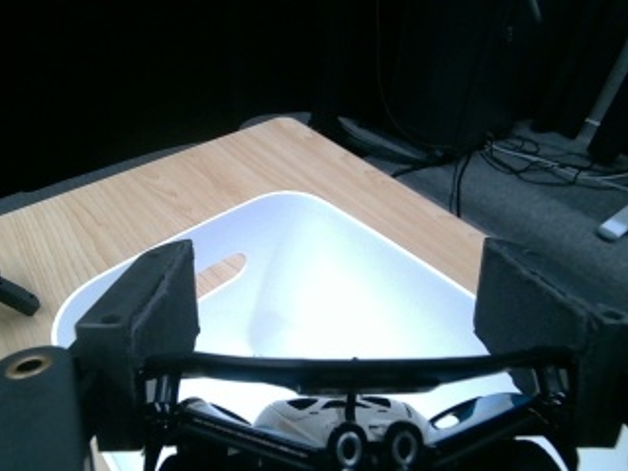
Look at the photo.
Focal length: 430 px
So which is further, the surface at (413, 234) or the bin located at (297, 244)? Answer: That's the surface at (413, 234).
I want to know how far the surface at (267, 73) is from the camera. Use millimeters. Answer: 1455 mm from the camera.
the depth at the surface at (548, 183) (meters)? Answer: The depth is 1.714 m.
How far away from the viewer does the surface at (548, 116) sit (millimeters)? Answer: It's about 1996 mm away.
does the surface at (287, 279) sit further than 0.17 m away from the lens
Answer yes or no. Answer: yes
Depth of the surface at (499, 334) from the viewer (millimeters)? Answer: 95 mm from the camera.
